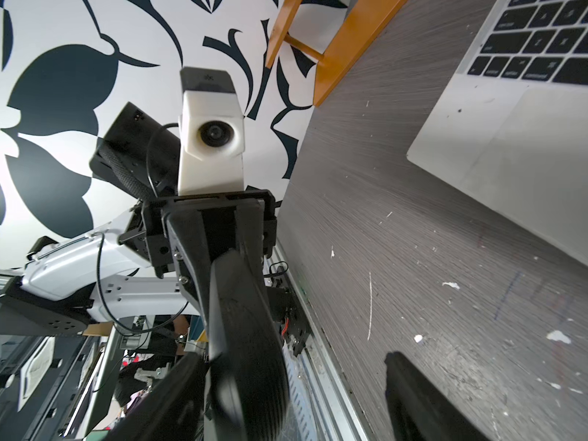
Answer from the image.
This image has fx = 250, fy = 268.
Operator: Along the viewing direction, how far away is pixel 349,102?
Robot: approx. 47.4 cm
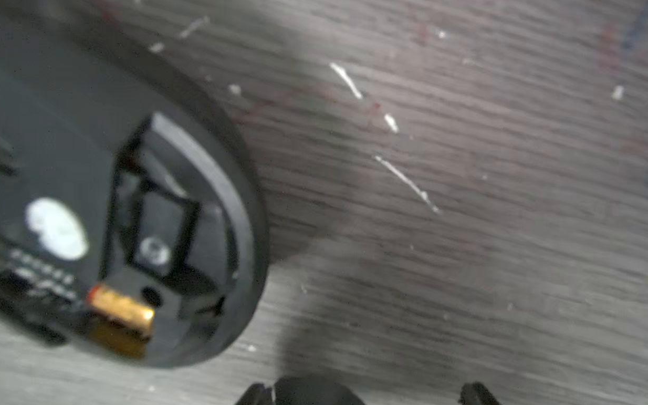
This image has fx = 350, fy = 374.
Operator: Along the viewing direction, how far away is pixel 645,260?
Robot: approx. 8.3 cm
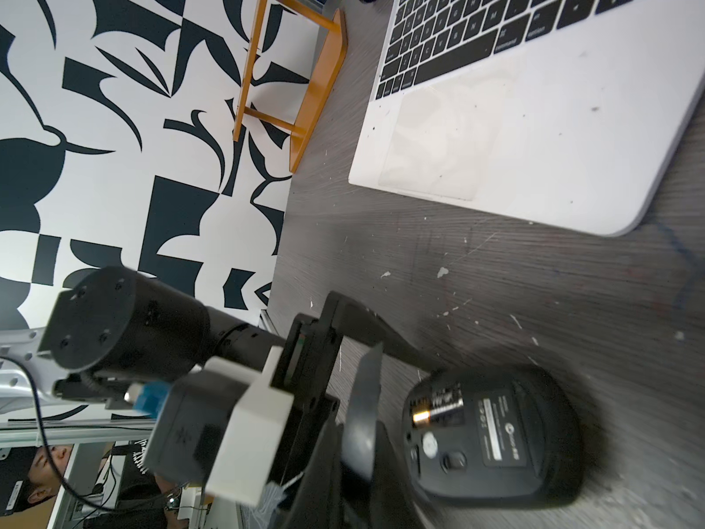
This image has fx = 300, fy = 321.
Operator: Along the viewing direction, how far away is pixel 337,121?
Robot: approx. 48.8 cm
